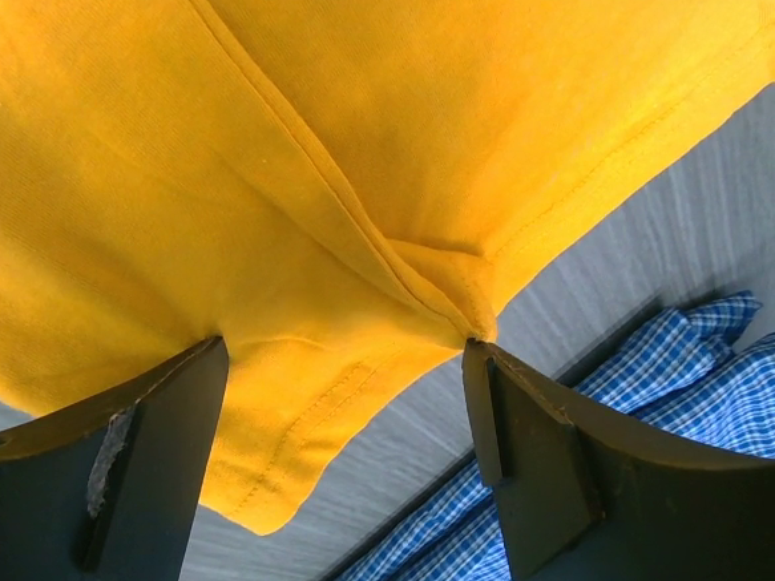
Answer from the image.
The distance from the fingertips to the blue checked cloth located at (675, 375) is 15.3 cm.
